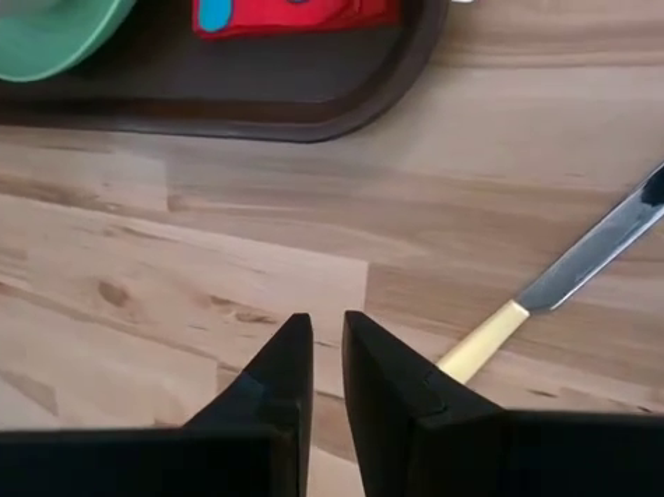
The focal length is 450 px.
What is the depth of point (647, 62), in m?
0.177
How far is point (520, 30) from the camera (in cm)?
19.4
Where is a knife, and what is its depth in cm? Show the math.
Pixel: (659, 193)
Endpoints: (579, 242), (601, 267)
Size in pixels = sqrt((601 - 579)^2 + (267 - 242)^2) = 33 px
True size: about 1.4 cm
Depth = focal length * true size / size in pixels = 450 * 1.4 / 33 = 19.1 cm
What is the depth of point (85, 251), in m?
0.366
